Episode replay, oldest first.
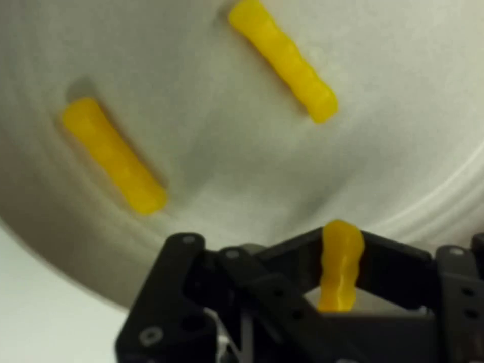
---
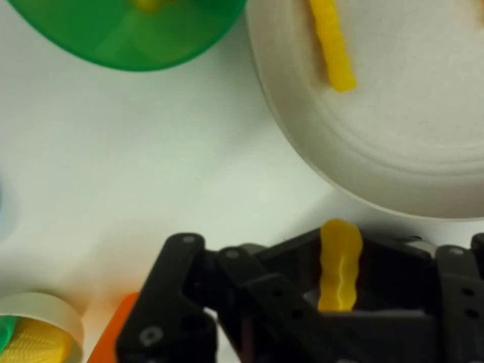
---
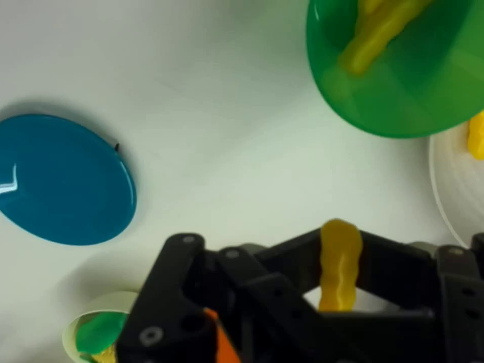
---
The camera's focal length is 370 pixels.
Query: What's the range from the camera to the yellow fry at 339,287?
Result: 133 millimetres
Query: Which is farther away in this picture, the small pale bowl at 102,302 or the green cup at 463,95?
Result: the small pale bowl
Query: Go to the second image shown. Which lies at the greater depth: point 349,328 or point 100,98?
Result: point 100,98
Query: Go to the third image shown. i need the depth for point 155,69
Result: 207 millimetres
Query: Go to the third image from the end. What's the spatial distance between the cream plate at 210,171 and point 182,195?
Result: 17 millimetres
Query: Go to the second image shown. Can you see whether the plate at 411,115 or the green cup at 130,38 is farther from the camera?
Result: the plate
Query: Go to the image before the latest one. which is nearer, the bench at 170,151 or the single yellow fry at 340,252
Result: the single yellow fry
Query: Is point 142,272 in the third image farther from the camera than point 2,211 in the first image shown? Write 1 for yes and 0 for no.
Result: 1
